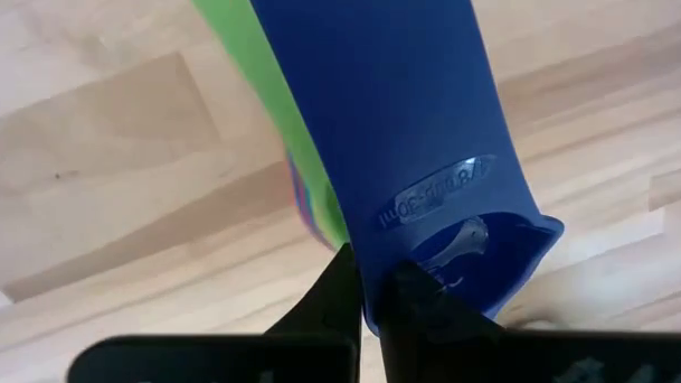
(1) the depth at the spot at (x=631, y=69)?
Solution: 8.2 in
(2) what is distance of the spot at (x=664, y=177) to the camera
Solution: 9.7 in
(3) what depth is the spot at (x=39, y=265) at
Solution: 7.8 in
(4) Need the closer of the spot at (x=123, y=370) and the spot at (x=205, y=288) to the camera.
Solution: The spot at (x=123, y=370)
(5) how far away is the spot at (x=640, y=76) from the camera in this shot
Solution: 8.3 in
